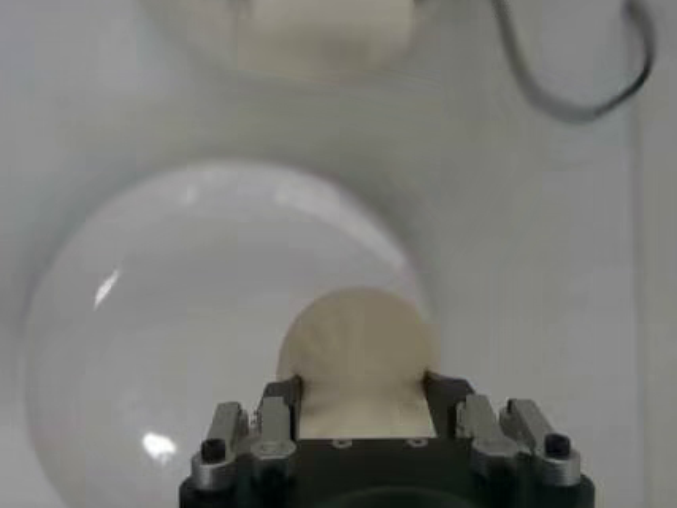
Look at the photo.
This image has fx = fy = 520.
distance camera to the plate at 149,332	15.9 in
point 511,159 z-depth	19.0 in
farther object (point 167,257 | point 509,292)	point 509,292
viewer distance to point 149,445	15.7 in
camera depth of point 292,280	16.9 in
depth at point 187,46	17.0 in
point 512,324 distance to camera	18.6 in
